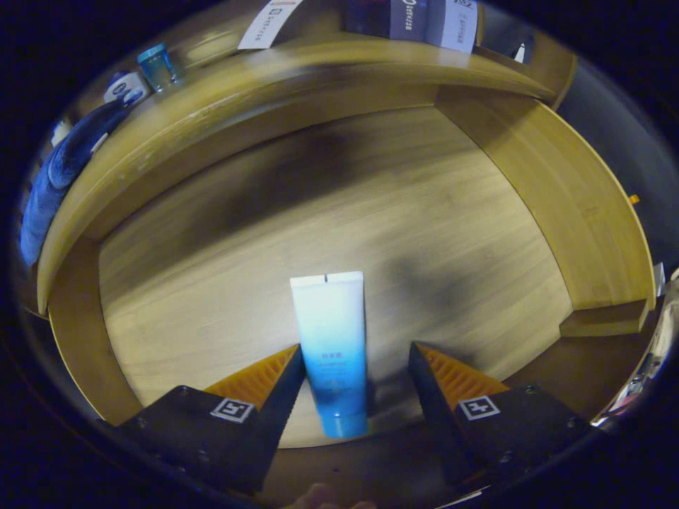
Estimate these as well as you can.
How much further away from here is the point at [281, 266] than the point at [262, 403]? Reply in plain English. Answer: The depth gap between the point at [262, 403] and the farther point at [281, 266] is 9.4 centimeters.
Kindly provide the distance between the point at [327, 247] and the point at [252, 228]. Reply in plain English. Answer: Measured point to point, the point at [327, 247] and the point at [252, 228] are 6.6 centimeters apart.
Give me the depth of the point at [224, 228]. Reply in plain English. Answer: The camera's distance to the point at [224, 228] comes out to 18.2 centimeters.
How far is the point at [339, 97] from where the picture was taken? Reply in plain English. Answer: The range from the camera to the point at [339, 97] is 17.4 centimeters.
